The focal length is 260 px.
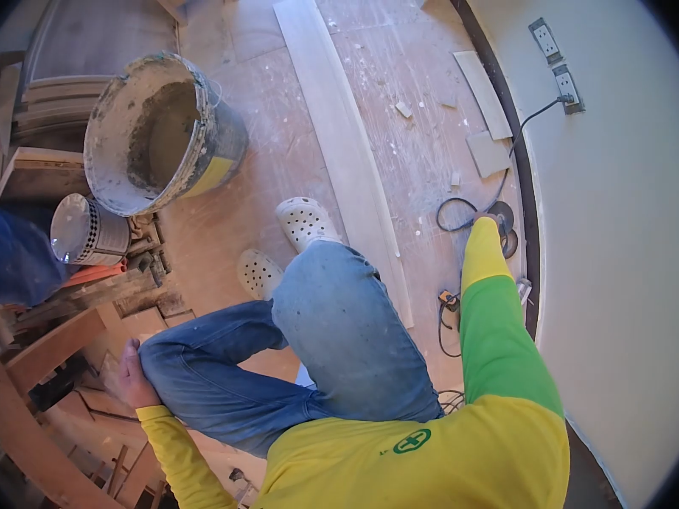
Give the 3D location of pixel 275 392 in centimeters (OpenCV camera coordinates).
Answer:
(-11.6, 25.6, 42.9)

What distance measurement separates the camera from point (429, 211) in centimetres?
68.1

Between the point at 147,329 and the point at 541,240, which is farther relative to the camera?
the point at 147,329

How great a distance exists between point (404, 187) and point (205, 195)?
548 mm

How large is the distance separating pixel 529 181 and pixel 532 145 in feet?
0.357

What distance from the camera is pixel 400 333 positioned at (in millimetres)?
272

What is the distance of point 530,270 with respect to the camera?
2.315ft

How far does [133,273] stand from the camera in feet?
1.989

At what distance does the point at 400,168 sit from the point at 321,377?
55.9 centimetres

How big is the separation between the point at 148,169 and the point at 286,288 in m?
0.581

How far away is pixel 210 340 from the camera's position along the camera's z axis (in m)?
0.416

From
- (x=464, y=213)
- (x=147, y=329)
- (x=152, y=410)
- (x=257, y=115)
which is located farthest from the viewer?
(x=147, y=329)

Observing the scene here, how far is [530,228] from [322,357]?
0.766m

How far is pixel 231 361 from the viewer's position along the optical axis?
0.452 m

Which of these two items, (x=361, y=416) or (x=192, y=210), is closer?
(x=361, y=416)

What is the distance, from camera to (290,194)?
0.660 meters

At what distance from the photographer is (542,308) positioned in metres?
0.674

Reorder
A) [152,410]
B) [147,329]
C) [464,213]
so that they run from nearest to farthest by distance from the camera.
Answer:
[152,410], [464,213], [147,329]

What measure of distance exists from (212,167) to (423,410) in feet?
1.886

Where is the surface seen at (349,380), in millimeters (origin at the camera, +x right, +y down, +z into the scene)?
(11, 130, 249)

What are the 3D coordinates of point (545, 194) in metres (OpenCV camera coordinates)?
(0.609, -0.177, 0.584)

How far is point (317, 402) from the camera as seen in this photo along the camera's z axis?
39.4 cm
